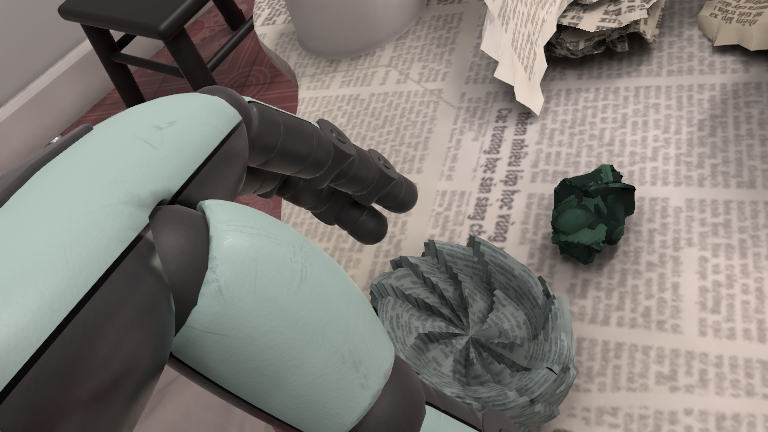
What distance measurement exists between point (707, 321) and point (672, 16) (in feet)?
0.488

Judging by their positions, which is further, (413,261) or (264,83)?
(264,83)

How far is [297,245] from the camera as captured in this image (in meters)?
0.083

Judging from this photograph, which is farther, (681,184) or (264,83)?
(264,83)

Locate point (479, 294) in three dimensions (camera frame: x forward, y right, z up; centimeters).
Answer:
(17.6, 2.8, -2.3)

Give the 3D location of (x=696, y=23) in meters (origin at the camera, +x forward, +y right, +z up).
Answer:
(0.257, 0.135, 0.083)

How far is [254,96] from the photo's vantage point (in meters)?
1.025

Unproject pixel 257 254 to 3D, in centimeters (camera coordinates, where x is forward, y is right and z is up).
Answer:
(7.8, -1.7, -0.5)

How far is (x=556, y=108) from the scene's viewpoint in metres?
0.253

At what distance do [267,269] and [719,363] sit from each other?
0.502 ft

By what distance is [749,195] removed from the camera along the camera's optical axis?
0.203 m

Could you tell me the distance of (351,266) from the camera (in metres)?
0.236

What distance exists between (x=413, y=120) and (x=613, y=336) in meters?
0.134

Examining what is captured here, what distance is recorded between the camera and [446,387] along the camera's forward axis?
154mm

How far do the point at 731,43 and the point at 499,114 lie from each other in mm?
95

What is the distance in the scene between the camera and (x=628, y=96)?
0.245 m

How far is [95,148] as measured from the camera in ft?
0.265

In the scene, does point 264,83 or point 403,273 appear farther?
point 264,83

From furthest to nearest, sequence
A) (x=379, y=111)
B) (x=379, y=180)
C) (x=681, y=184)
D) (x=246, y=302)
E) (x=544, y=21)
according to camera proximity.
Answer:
1. (x=379, y=111)
2. (x=544, y=21)
3. (x=681, y=184)
4. (x=379, y=180)
5. (x=246, y=302)

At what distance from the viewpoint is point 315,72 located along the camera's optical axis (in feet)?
1.054

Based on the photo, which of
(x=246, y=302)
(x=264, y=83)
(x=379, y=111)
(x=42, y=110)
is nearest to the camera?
(x=246, y=302)

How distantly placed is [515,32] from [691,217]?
0.101m

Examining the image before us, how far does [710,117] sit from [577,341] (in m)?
0.105
